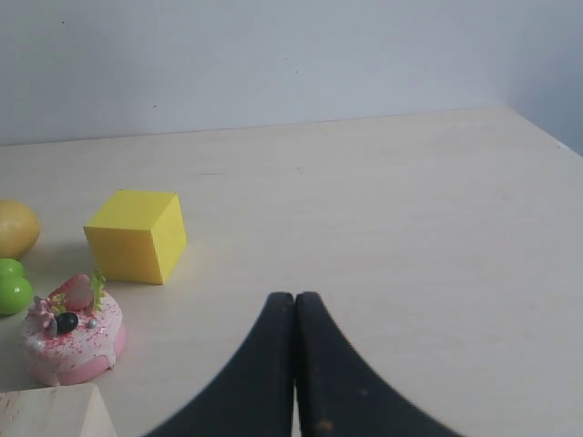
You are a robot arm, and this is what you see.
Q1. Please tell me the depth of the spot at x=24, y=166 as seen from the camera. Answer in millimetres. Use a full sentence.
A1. The range from the camera to the spot at x=24, y=166 is 592 millimetres.

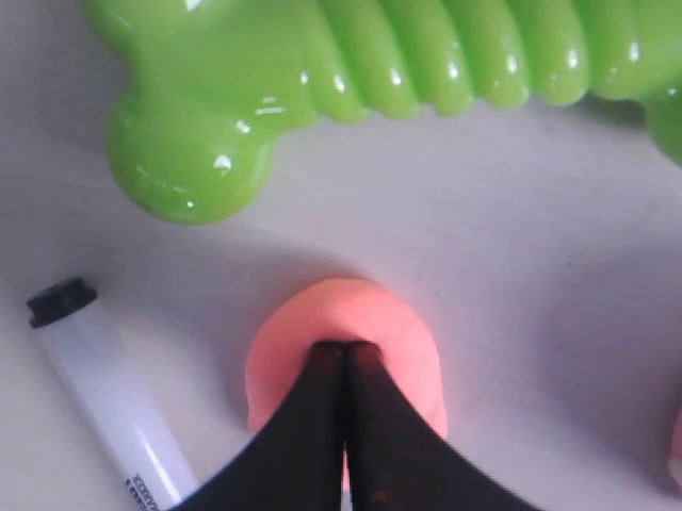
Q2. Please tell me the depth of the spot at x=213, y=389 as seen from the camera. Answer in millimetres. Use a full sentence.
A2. The range from the camera to the spot at x=213, y=389 is 136 millimetres.

